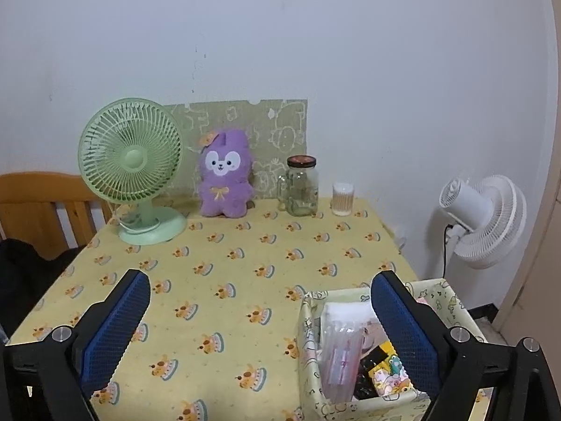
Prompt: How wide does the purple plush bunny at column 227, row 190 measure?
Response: I'd estimate 4.8 inches.

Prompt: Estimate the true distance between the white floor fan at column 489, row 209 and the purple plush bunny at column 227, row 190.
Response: Best guess: 28.6 inches.

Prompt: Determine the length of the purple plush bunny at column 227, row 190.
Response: It's 8.6 inches long.

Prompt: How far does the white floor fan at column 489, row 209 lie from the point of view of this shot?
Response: I'd estimate 24.2 inches.

